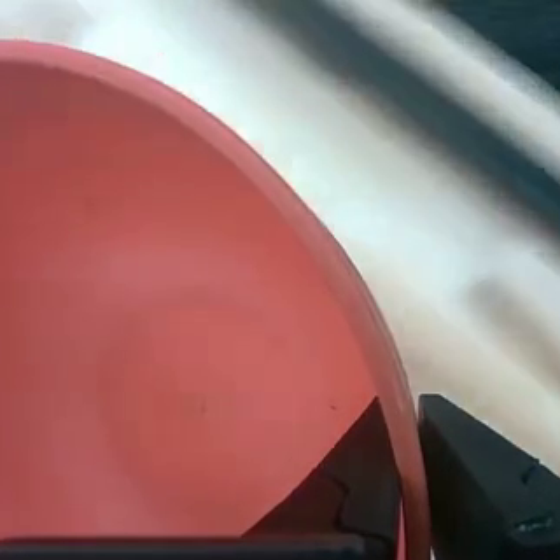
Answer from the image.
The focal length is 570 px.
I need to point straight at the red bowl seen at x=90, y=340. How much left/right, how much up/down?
left 2.9 inches, up 0.1 inches
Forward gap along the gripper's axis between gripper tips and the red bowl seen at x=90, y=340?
1.1 inches
